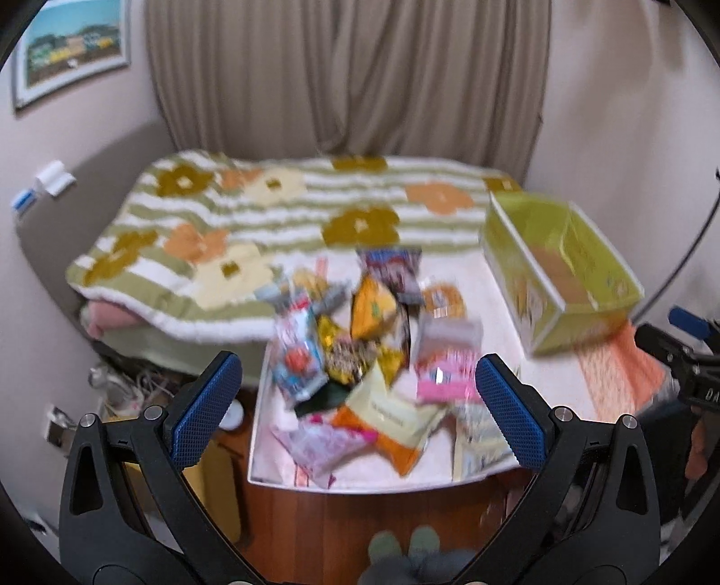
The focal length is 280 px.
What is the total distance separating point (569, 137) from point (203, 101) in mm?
1987

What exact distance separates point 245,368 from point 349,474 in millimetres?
527

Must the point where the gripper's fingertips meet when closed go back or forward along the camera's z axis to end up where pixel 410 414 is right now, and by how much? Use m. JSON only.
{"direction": "forward", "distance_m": 0.149}

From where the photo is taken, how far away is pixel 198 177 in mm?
1109

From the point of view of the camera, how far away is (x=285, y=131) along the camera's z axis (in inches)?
55.20

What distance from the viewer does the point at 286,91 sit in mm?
1221

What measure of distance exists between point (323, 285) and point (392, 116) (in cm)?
130.5

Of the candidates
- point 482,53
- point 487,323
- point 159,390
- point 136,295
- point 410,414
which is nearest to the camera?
point 410,414

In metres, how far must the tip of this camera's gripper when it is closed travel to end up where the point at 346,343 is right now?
0.238

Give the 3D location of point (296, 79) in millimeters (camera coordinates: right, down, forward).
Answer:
(-339, -1034, 1172)

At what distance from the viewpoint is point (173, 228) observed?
81.8 cm

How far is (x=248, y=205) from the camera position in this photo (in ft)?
3.448

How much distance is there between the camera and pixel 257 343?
0.600m

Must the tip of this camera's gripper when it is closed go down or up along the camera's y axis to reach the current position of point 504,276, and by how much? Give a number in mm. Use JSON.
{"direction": "up", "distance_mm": 34}

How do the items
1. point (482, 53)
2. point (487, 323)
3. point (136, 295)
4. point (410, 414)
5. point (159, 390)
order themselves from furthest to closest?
1. point (482, 53)
2. point (159, 390)
3. point (136, 295)
4. point (487, 323)
5. point (410, 414)

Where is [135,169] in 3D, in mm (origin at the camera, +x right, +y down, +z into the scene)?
(-1097, -517, 942)

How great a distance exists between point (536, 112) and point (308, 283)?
1.624 metres

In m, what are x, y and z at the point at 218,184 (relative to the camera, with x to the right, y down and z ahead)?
(-0.669, -0.429, 1.132)

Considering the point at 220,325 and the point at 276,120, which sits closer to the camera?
the point at 220,325

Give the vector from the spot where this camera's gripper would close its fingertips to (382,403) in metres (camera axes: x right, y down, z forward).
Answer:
(0.024, 0.110, 0.159)

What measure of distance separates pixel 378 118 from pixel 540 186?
990mm

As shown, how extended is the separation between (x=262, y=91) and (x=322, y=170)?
2.083 ft

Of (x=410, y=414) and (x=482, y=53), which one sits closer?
(x=410, y=414)

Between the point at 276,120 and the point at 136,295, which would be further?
the point at 276,120

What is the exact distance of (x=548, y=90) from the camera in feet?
3.329

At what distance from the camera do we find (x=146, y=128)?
99.4cm

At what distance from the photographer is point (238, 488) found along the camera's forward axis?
72.2 centimetres
